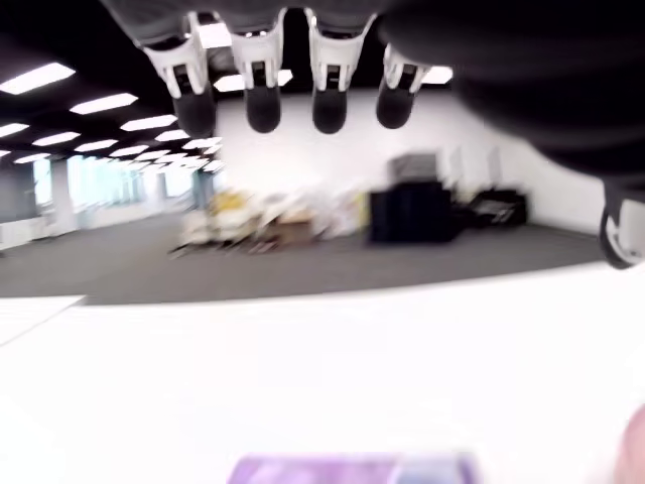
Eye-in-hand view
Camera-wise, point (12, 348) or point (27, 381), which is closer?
I'd say point (27, 381).

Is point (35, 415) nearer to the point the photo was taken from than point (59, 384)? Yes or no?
Yes

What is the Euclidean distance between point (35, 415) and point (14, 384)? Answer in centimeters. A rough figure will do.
They're about 9 cm apart.

